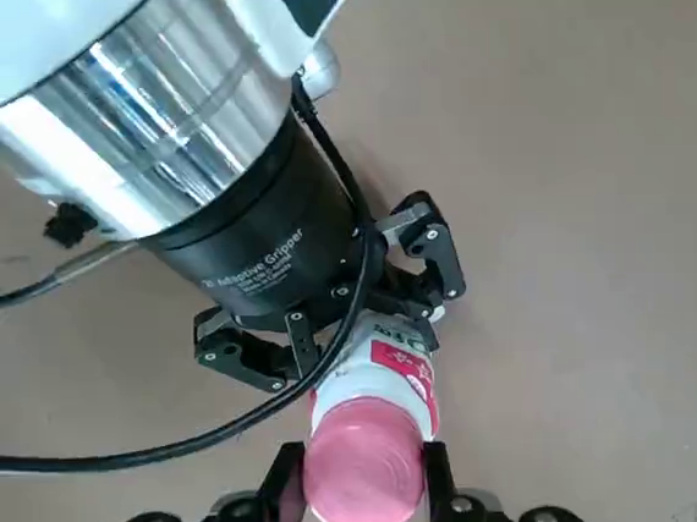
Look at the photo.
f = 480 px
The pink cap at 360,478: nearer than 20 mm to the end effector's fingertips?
Yep

